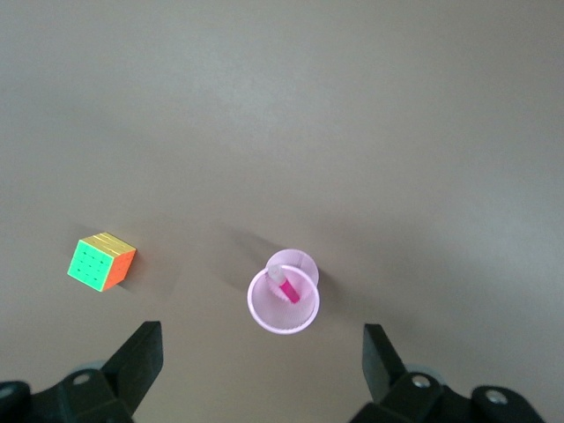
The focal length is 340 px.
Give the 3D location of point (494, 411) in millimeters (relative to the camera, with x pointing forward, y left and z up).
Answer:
(90, -56, -52)

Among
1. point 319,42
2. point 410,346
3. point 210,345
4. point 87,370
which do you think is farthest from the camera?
point 210,345

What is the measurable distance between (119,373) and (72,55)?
0.569m

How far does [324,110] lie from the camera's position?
483mm

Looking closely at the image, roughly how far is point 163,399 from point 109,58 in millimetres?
560

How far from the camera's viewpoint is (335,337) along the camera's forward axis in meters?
0.527

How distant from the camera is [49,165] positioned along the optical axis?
0.548 m

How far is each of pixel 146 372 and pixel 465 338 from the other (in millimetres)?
503

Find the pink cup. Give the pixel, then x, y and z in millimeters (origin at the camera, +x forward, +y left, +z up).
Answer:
[256,308], at (447, 36, -122)

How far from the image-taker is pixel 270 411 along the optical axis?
558 mm

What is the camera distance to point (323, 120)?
48.5 cm

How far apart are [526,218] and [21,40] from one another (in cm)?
79.2

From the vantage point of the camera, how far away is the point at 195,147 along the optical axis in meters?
0.514

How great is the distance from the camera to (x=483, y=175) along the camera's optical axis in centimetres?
46.7

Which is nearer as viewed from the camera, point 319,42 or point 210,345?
point 319,42

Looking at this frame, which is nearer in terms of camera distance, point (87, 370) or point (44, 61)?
point (87, 370)

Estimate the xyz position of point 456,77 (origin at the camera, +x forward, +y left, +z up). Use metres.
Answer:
(0.454, -0.230, 0.184)

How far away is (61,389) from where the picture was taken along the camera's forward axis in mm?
100
